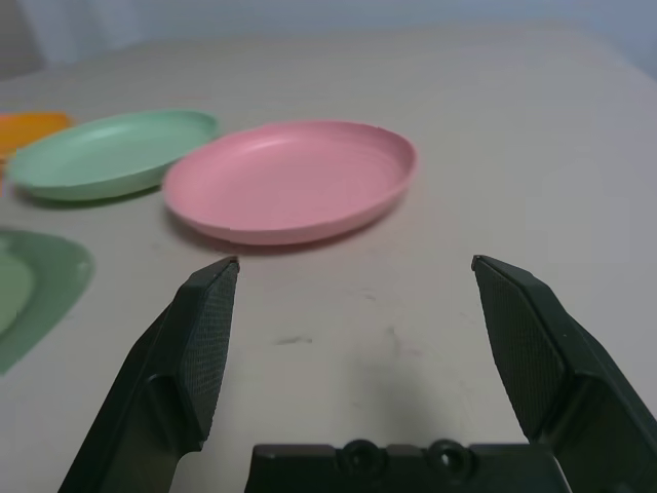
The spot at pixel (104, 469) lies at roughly 6.4cm from the camera.
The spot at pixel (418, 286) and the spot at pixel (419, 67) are 47.8cm apart.
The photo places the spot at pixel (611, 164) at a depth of 32.6cm.
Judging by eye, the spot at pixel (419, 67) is 60.0cm from the camera.
